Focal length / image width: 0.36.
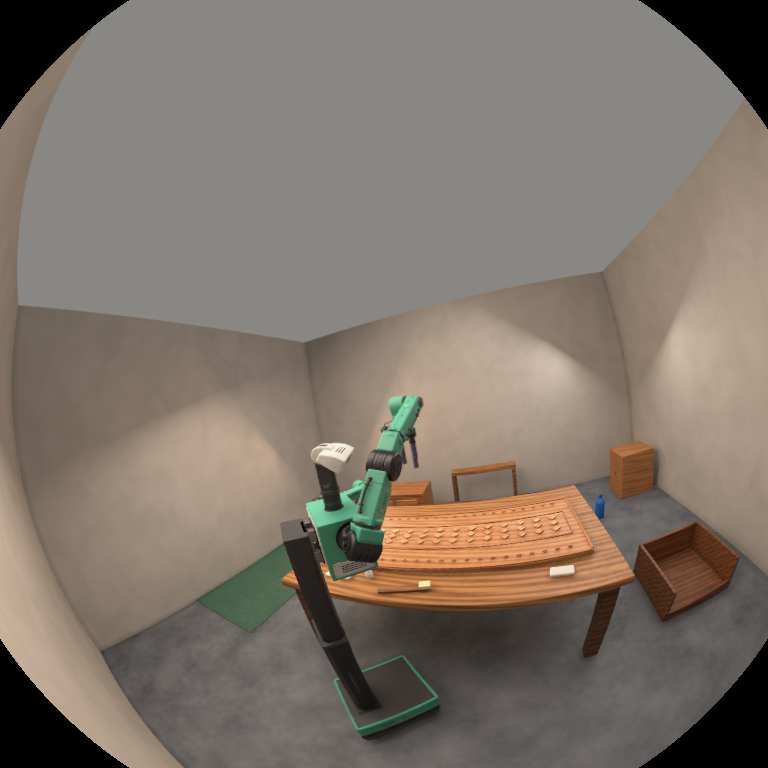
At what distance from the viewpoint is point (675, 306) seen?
1.505 metres

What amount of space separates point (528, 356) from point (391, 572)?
3128 millimetres

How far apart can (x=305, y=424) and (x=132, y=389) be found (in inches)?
107.70

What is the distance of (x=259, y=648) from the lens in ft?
4.149

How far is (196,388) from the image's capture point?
253.9 centimetres

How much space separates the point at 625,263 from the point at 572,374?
1.653m

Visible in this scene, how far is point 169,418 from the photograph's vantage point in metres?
2.162

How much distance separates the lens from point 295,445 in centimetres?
393.5

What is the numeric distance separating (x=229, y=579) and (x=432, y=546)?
2.431m

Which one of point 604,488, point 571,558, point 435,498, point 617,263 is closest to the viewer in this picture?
point 571,558

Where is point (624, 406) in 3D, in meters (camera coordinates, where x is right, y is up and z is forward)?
(3.355, -0.314, 2.848)

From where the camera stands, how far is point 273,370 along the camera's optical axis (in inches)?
149.38

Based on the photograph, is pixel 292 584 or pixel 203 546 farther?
pixel 203 546

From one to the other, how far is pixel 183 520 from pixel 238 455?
3.496 ft

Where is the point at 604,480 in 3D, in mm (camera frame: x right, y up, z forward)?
(3076, -1346, 2856)

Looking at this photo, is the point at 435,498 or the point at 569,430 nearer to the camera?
the point at 569,430

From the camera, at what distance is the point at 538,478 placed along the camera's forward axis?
3327 millimetres

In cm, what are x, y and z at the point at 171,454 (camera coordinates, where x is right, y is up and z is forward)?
(-207.4, -68.8, 209.9)

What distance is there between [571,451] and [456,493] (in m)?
1.727

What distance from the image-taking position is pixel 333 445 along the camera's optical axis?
896mm

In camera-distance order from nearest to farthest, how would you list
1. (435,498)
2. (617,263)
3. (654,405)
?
1. (654,405)
2. (617,263)
3. (435,498)

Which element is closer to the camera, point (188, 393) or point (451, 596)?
point (451, 596)

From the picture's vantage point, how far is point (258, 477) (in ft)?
10.248
